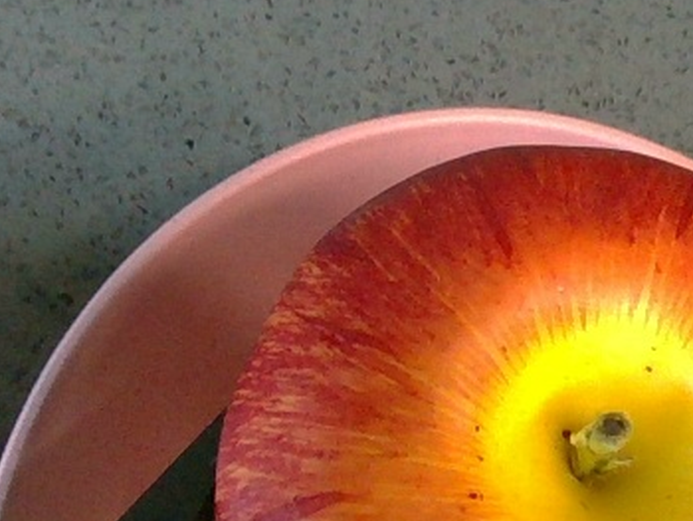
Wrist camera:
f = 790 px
### So how far away from us is the apple located at (571,460) in this picture (centimeters)? Format: JSON
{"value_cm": 6.9}

### Could you estimate how much farther pixel (82,141) is from the camera than pixel (547,470) (centimeters)? Format: JSON
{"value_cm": 13.4}

### What's farther from the viewpoint: pixel (218,242) or pixel (646,30)? Format: JSON
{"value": "pixel (646,30)"}

### In this image, is pixel (351,424) over 3 cm away from the camera? Format: JSON
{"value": true}

### how far away is pixel (549,494) from the camera in this shot
Measure in centimeters. Format: JSON
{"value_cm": 6.7}

